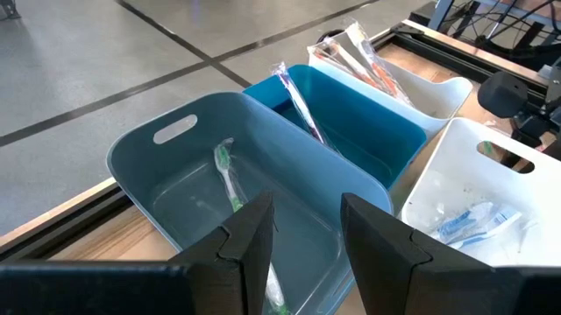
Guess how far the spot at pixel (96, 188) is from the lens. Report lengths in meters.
0.268 meters

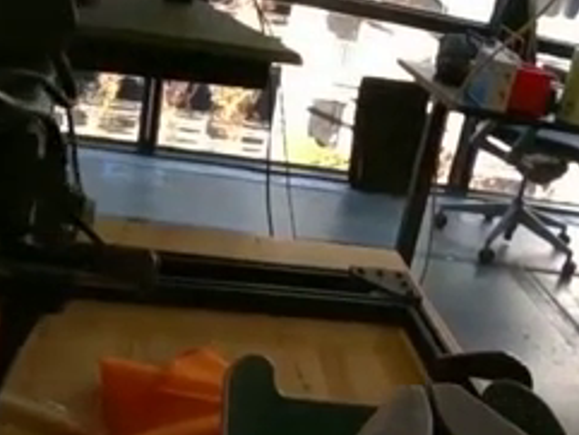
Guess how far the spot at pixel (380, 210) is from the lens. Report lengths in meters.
3.552 meters

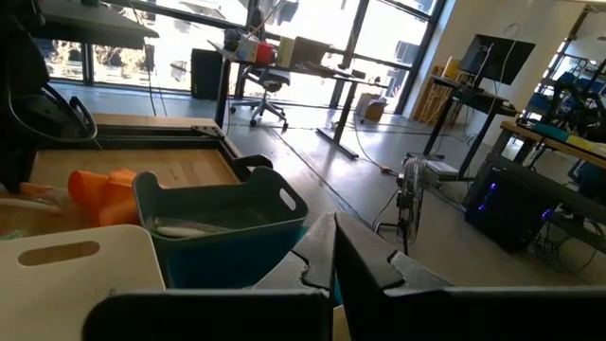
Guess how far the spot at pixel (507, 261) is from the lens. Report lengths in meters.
2.254 meters

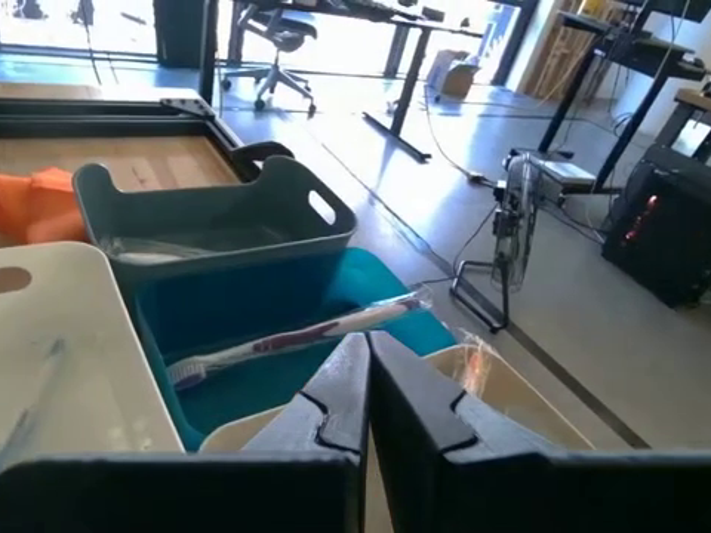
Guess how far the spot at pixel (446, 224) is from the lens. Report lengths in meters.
2.527 meters

